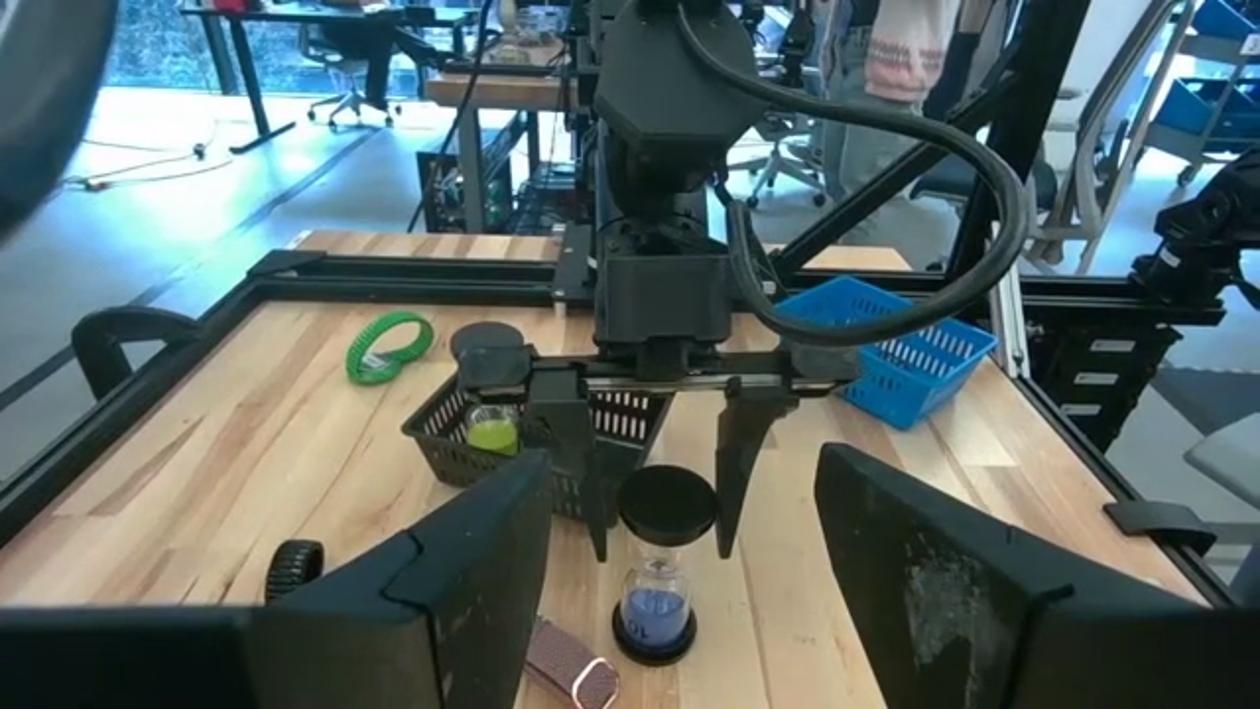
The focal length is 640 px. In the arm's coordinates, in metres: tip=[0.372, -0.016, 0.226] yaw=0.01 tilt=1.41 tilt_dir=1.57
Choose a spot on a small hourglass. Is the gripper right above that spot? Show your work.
Small hourglass: at (656, 562)
Spot straight below the gripper: below the picture
Gap right in the picture ≈ 0.004 m
Gap up in the picture ≈ 0.137 m
Picture right, in the arm's axes = (cos(yaw), sin(yaw)) = (cos(0.01), sin(0.01)) = (1.000, 0.010)
Picture up, in the arm's axes = (-sin(yaw), cos(yaw)) = (-0.010, 1.000)
Move = gap right × picture right + gap up × picture up = 0.004 × (1.000, 0.010) + 0.137 × (-0.010, 1.000) = (0.003, 0.137) m
Target = tip + move = (0.372, -0.016) + (0.003, 0.137) = (0.375, 0.121) m
Length of the move = √(0.003² + 0.137²) = 0.137 m
Lined up (within 0.02 m)? 0.137 ≥ 0.02, so no
